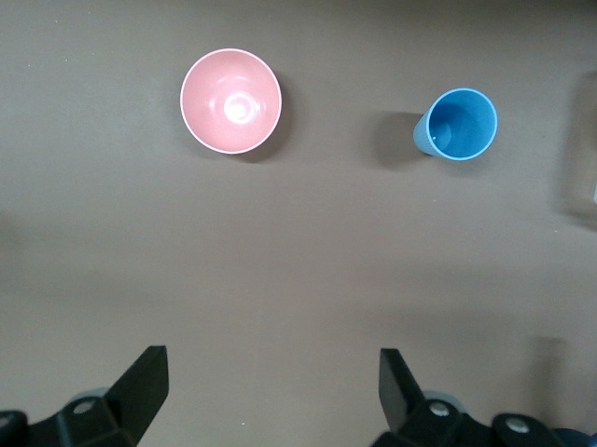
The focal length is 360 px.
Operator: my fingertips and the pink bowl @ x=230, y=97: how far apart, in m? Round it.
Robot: 0.44 m, roughly.
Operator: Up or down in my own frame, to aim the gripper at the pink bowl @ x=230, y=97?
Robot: The gripper should go up.
